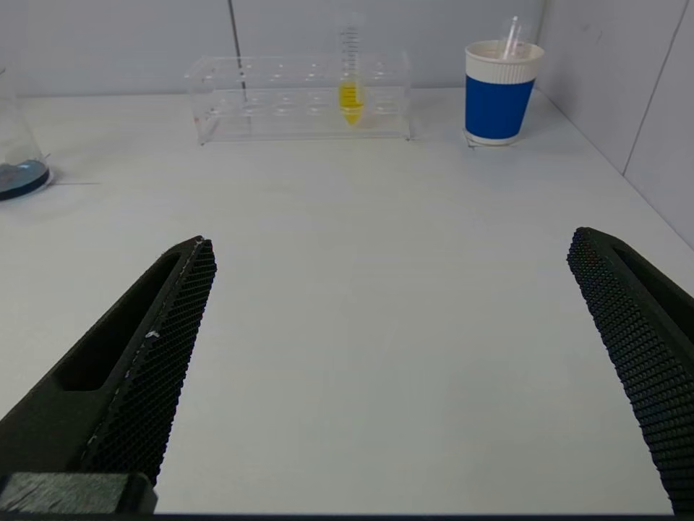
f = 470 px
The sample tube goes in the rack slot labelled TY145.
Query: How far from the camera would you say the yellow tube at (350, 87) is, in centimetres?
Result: It's about 50.6 cm away.
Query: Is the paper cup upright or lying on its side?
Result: The paper cup is standing upright.
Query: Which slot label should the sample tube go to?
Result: TY145
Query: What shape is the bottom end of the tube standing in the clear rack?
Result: Pointed, like a cone
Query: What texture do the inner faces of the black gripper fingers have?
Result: Fine raised bumps or ridges
